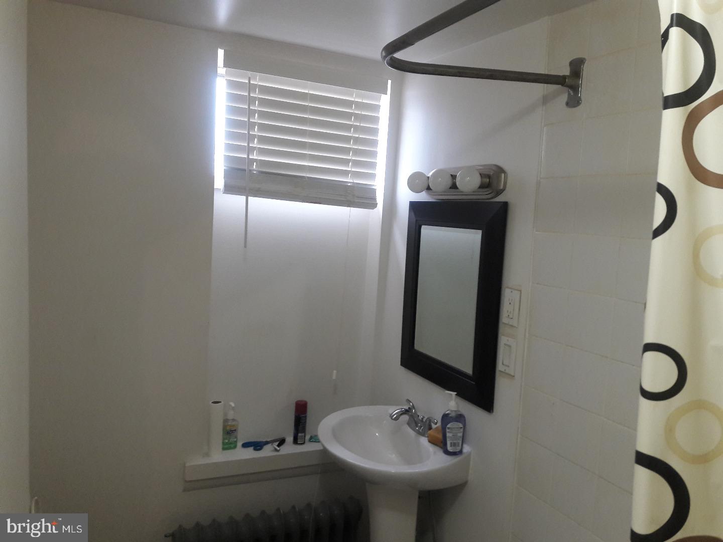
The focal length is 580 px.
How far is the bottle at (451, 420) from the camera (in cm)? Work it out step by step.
Endpoints: (453, 391), (453, 456)
Actual size ≈ 21.6 cm
Size in the image = 456 − 391 = 65 px
Depth = focal length × actual size ÷ size in the image = 580 × 21.6 ÷ 65 = 192.7 cm
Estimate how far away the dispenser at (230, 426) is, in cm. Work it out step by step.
Endpoints: (231, 402), (229, 450)
Actual size ≈ 20.0 cm
Size in the image = √((231 − 229)² + (450 − 402)²) = 48 px
Depth = focal length × actual size ÷ size in the image = 580 × 20.0 ÷ 48 = 241.7 cm
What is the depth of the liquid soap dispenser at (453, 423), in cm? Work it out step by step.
Endpoints: (452, 391), (452, 455)
Actual size ≈ 21.5 cm
Size in the image = 455 − 391 = 64 px
Depth = focal length × actual size ÷ size in the image = 580 × 21.5 ÷ 64 = 194.8 cm
